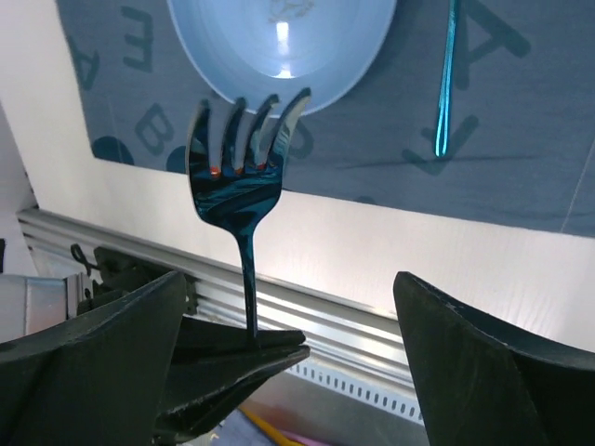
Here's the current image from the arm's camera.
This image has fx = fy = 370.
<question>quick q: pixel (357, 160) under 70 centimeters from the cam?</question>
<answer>Yes.</answer>
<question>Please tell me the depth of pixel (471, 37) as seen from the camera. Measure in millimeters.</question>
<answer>256 millimeters.</answer>
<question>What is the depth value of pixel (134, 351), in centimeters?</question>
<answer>10.0 centimeters.</answer>
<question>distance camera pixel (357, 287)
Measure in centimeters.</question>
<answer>40.0 centimeters.</answer>
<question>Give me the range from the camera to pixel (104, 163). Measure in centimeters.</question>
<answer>49.0 centimeters.</answer>
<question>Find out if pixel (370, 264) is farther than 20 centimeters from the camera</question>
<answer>Yes.</answer>
